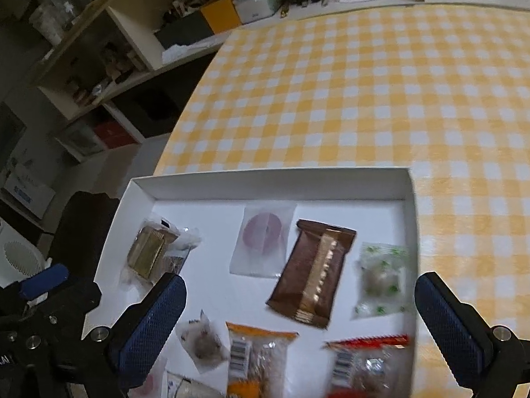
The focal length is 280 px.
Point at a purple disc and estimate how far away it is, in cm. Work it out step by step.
Location: (263, 229)
Edges: (254, 249), (271, 213)
Size in pixels = √((271 − 254)² + (249 − 213)²) = 40 px
Physical size ≈ 3.9 cm
Distance = focal length × physical size / size in pixels = 280 × 3.9 / 40 = 27.3 cm
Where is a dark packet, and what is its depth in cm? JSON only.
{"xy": [303, 296], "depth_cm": 21.7}
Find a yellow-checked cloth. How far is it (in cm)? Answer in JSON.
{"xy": [497, 106], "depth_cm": 25.7}
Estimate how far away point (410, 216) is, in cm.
21.4
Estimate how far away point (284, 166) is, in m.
0.31
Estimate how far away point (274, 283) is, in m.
0.24
